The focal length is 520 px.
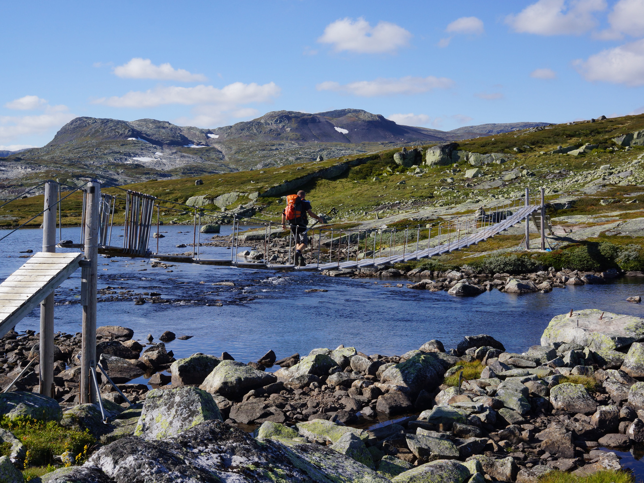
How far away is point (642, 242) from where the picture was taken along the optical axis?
44.9 metres

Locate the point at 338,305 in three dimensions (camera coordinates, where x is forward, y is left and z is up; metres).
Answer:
(32.92, -1.06, -4.04)

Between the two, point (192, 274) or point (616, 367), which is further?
point (192, 274)

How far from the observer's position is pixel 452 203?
79884mm

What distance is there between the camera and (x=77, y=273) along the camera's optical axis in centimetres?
4785

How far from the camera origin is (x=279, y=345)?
23717 mm

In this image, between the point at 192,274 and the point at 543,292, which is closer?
the point at 543,292

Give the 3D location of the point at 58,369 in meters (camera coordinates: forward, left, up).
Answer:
(19.11, 9.74, -4.73)

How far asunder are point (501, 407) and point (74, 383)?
13312 mm

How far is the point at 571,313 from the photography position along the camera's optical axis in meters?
21.7

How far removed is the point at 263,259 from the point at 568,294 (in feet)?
92.9

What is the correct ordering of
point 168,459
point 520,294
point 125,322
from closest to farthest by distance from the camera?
point 168,459 → point 125,322 → point 520,294

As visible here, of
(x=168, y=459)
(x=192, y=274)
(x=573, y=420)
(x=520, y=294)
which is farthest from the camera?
(x=192, y=274)

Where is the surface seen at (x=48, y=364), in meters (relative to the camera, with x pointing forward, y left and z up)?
(13.38, 7.07, -3.19)

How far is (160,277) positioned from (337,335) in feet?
77.5

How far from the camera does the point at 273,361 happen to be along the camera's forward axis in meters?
20.6

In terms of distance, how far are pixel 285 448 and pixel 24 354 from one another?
747 inches

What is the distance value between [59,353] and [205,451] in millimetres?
18351

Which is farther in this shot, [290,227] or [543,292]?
[543,292]

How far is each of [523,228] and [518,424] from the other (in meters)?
45.2

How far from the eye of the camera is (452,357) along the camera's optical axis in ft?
62.7

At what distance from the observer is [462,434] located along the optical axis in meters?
12.7

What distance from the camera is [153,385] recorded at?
18.0 metres
